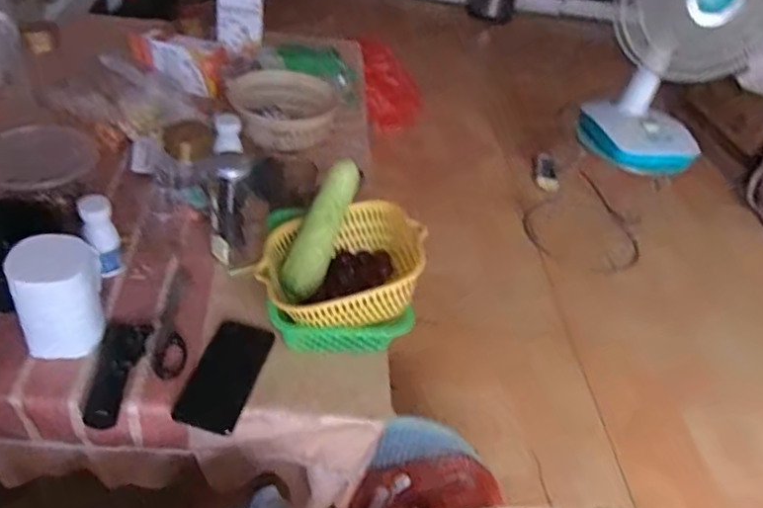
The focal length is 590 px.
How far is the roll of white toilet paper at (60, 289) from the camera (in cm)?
68.8
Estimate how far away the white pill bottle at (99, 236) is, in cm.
80.8
